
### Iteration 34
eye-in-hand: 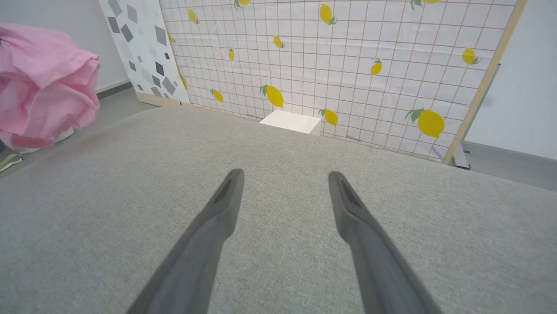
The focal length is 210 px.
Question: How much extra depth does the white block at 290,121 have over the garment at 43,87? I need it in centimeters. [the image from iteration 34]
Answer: 56.7 cm.


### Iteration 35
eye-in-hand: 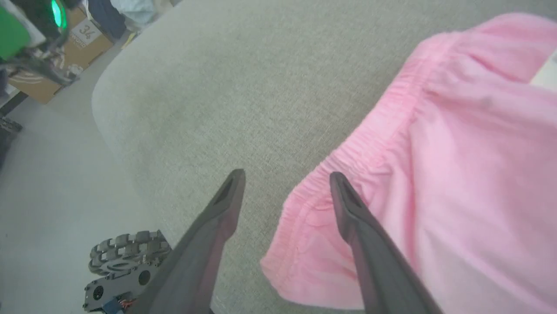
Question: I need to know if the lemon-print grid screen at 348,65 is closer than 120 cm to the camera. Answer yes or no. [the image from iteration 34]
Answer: Yes.


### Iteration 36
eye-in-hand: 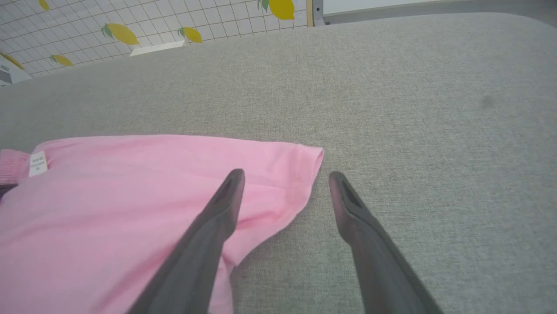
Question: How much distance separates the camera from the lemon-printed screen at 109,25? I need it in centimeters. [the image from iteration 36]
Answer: 68.0 cm.

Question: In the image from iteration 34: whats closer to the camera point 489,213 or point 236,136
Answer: Point 489,213.

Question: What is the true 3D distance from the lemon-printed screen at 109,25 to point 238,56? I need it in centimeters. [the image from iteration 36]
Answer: 73.2 cm.

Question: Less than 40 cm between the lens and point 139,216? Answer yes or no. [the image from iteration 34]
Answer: Yes.

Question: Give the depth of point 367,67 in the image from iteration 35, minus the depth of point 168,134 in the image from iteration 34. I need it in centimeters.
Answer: -19.2 cm.

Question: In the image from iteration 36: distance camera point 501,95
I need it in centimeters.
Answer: 16.9 cm.

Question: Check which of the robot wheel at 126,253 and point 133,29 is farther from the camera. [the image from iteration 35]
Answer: Point 133,29.

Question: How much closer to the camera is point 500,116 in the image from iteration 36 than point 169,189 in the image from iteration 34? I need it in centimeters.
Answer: 8.6 cm.

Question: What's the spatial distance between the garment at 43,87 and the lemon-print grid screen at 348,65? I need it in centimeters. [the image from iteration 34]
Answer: 67.8 cm.

